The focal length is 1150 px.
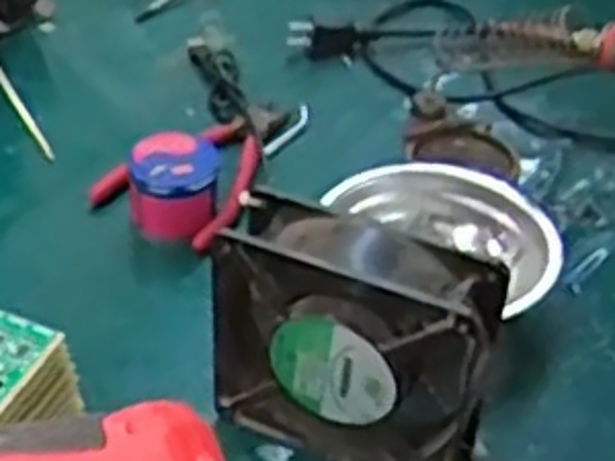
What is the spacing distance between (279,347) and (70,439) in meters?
0.28

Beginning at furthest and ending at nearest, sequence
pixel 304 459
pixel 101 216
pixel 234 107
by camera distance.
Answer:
pixel 234 107 > pixel 101 216 > pixel 304 459

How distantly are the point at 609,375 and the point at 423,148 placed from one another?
21.7cm

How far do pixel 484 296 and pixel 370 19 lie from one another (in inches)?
15.27

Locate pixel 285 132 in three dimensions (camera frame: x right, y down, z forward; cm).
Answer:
(-1.5, -6.3, 74.7)

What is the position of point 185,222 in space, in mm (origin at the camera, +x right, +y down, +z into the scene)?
(-71, -5, 662)

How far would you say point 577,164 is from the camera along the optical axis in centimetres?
73.0

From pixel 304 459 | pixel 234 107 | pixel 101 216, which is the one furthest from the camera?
pixel 234 107

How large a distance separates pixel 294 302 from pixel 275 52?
34.7cm

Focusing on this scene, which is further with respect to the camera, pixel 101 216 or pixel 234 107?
pixel 234 107

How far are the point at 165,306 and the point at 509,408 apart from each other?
0.18 m

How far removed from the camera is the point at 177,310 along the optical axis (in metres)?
0.61

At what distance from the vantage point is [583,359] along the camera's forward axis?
60.9 cm

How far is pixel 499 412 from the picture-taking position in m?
0.57

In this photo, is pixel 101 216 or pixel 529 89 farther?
pixel 529 89

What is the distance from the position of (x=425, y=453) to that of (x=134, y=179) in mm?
235

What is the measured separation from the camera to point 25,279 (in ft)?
2.09

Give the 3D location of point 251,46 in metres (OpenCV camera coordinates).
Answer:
(-0.040, -0.129, 0.811)

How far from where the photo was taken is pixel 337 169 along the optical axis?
27.70 inches

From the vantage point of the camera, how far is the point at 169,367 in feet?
1.96

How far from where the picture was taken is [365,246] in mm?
494

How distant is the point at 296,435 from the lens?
55.3cm
